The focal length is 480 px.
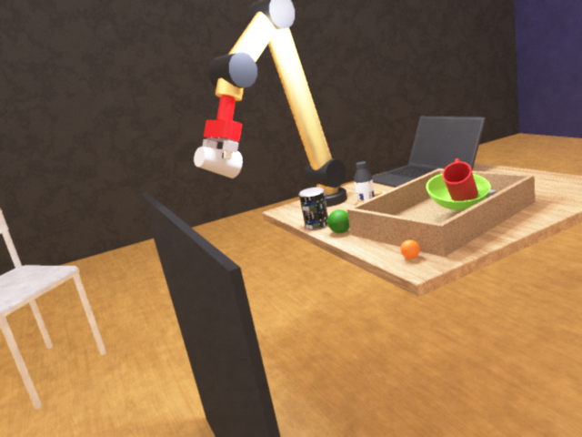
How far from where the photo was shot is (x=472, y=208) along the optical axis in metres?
1.121

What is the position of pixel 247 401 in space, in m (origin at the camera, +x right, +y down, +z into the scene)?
(-0.086, 0.366, 0.964)

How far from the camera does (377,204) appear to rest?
4.413 ft

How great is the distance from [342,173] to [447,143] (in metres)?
0.425

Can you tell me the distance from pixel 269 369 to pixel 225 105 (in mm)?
1145

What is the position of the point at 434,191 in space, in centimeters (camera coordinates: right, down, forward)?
(38.9, -7.3, 130.9)

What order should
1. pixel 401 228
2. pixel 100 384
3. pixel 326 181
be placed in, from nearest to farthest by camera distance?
pixel 401 228, pixel 326 181, pixel 100 384

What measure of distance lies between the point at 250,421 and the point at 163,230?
0.554 m

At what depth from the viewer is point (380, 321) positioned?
7.098 ft

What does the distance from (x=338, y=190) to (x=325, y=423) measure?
2.584 feet

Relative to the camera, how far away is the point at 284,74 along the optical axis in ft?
4.746

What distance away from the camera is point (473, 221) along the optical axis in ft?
3.703

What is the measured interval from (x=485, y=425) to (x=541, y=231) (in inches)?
28.09

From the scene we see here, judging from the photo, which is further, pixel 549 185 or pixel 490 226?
pixel 549 185

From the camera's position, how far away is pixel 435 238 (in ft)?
3.552

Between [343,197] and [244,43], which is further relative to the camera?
[343,197]

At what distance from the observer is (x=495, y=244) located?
43.07 inches

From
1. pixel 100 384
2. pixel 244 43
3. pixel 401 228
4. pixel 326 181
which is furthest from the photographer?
pixel 100 384

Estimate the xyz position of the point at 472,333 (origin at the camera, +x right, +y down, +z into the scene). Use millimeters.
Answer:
(735, 466, 1954)

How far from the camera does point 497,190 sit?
135.7 cm

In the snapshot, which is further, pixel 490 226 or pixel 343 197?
pixel 343 197

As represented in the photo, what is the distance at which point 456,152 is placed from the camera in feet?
5.518

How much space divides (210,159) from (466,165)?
2.176 ft
